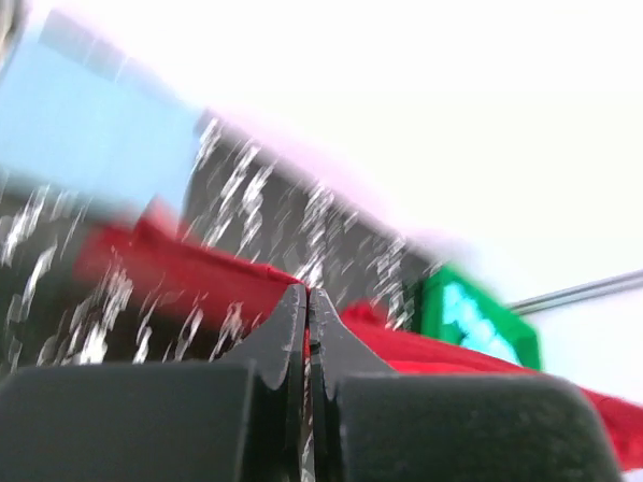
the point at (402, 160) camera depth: 29 in
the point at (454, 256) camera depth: 38 in
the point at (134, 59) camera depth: 25 in
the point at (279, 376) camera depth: 3 in
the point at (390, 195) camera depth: 32 in
